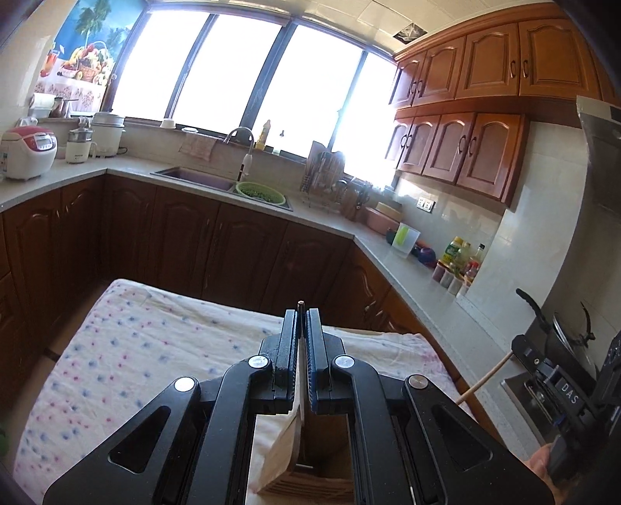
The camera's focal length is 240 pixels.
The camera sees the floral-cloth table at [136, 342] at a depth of 29.9 cm.
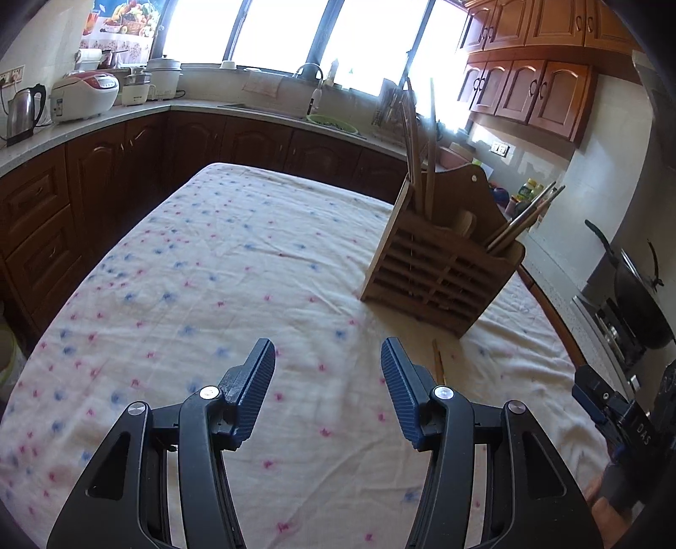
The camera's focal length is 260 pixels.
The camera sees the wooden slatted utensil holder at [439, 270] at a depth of 25.3 cm.
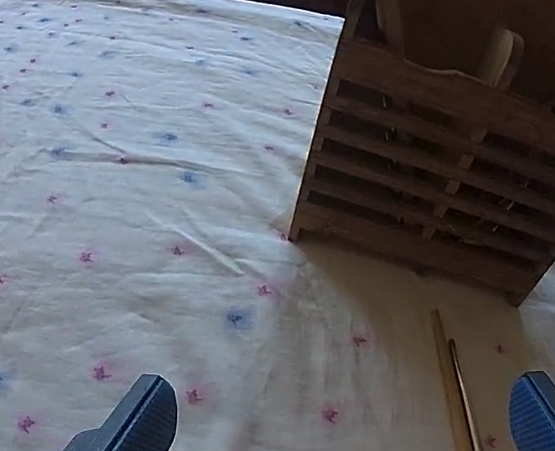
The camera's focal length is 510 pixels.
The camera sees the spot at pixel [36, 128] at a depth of 30.3 cm.
